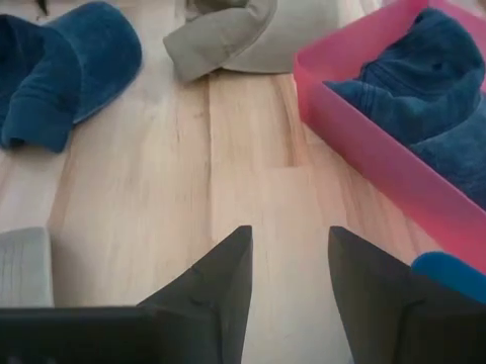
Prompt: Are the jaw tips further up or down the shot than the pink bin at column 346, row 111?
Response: Down

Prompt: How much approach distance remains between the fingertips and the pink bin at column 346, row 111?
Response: 16.4 cm

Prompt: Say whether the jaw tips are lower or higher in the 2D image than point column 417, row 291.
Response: Higher

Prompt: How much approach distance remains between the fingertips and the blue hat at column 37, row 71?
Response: 21.9 cm

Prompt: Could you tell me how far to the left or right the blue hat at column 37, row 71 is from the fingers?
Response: Left: 21.8 cm

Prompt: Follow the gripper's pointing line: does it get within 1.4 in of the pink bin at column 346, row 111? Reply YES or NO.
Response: NO

